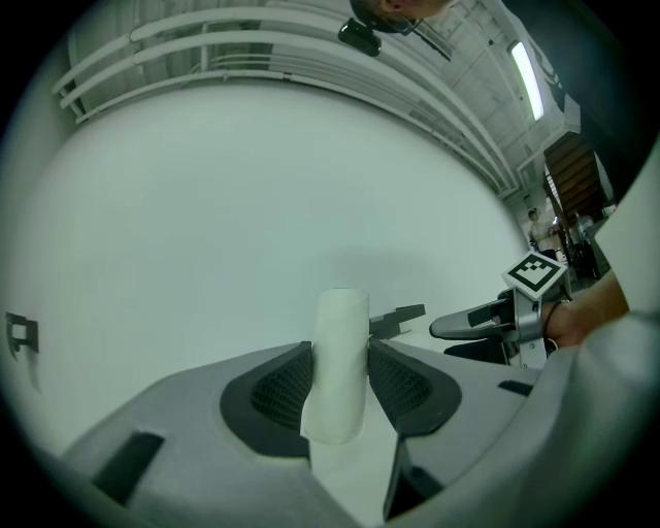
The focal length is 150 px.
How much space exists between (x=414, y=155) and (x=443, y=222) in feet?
1.799

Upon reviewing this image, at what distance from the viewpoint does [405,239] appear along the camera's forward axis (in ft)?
1.506

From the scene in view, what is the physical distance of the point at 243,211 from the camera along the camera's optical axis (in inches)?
12.57

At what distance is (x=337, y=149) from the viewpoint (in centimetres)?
53.8

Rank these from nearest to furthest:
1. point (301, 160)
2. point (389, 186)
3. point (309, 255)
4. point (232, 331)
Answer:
point (232, 331) < point (309, 255) < point (301, 160) < point (389, 186)

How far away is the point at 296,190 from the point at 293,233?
139 millimetres

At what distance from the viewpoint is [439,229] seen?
56.1cm

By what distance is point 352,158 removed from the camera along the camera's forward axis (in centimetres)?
54.2

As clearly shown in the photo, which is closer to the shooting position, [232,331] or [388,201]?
[232,331]

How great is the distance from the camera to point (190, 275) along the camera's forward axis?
0.780 ft

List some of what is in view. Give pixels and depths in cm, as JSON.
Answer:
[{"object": "tube", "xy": [340, 362], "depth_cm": 10.6}]

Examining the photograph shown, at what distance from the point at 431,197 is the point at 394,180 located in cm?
23.2

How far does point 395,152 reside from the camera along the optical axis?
28.49 inches

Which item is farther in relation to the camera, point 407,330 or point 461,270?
point 461,270

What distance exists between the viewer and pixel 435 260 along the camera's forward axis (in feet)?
1.553

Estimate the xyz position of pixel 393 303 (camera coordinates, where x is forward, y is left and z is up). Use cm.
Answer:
(36.1, -15.0, -9.6)

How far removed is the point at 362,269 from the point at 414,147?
110.1 cm

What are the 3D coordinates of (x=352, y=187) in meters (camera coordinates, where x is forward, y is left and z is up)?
(0.469, -0.064, 0.249)
